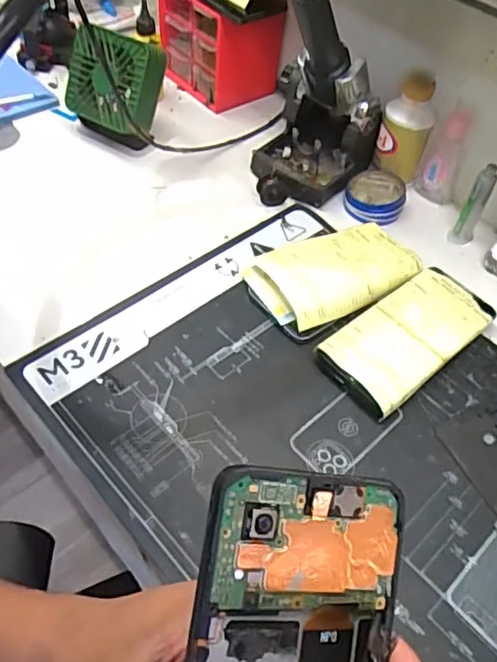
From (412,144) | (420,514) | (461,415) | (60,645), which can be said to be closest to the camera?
(60,645)

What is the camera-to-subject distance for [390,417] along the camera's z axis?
45.5 cm

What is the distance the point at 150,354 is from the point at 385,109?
0.347 metres

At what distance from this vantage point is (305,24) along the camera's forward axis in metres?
0.484

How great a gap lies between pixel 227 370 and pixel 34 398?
15.0 cm

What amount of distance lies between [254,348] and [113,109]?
32.3 centimetres

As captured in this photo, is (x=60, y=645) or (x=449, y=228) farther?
(x=449, y=228)

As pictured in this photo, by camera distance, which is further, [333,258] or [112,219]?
[112,219]

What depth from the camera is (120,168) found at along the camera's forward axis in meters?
0.627

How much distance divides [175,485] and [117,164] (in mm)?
374

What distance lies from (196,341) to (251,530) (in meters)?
0.309

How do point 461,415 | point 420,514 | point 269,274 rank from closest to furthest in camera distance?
point 420,514 → point 461,415 → point 269,274

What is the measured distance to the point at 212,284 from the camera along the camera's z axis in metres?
0.531

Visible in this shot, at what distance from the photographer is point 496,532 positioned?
0.405m

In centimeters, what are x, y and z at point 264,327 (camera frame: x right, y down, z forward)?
(1.4, -0.3, 50.1)

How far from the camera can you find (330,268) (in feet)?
1.703

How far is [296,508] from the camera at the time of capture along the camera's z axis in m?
0.194

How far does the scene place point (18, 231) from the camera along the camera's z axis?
2.273 feet

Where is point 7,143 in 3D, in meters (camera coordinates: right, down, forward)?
(-0.260, -0.203, 0.620)

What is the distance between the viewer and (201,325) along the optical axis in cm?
49.7

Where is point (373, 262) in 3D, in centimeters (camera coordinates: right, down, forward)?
(11.6, -6.4, 53.2)

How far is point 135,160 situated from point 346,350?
327 millimetres

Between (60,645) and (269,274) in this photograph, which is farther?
(269,274)
